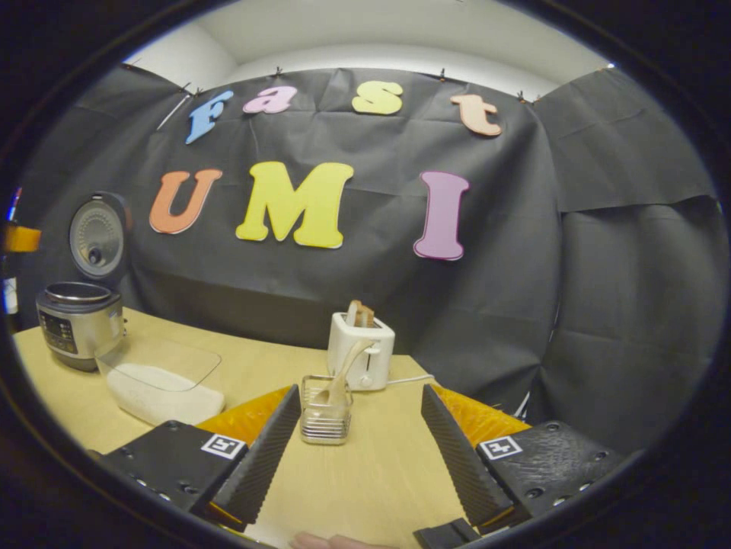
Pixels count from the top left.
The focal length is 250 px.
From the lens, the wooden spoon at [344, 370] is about 39.1 centimetres away.
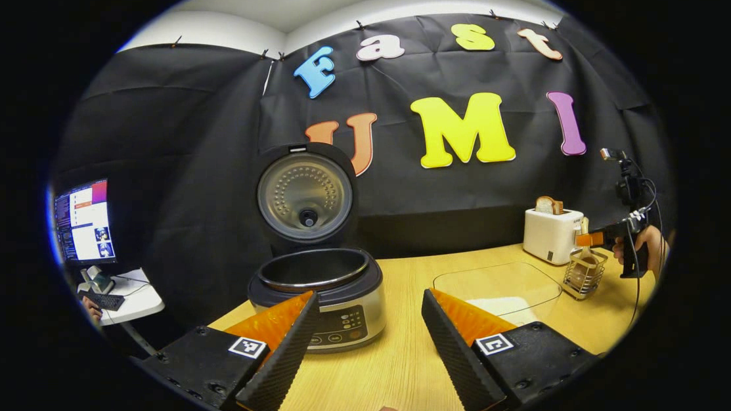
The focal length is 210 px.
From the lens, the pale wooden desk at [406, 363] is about 20.1 centimetres away.
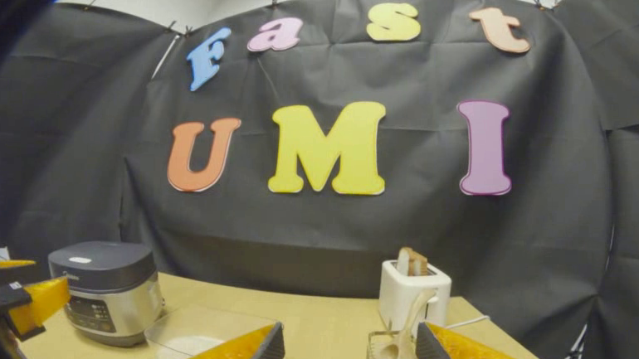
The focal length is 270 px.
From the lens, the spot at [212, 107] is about 100.0 centimetres away.
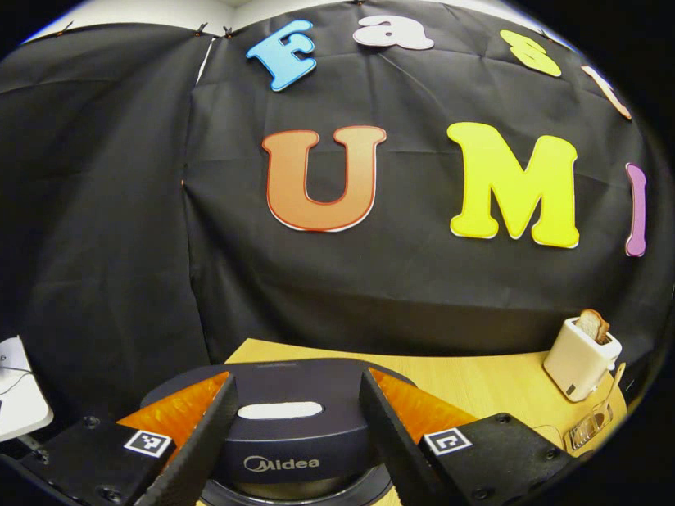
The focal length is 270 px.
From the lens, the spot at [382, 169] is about 54.8 centimetres away.
